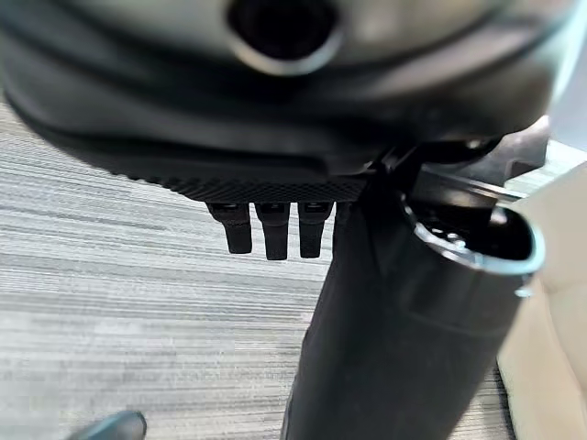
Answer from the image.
foreground pick, the point at 40,330 vs the point at 318,25 = point at 318,25
foreground pick, the point at 290,319 vs the point at 138,26 = point at 138,26
foreground pick, the point at 23,339 vs the point at 236,225 = point at 236,225
lens-to-point at 176,251 distance (centimeters) = 63.5
point-to-point distance the point at 176,251–the point at 290,319 (centimeters) = 30.4
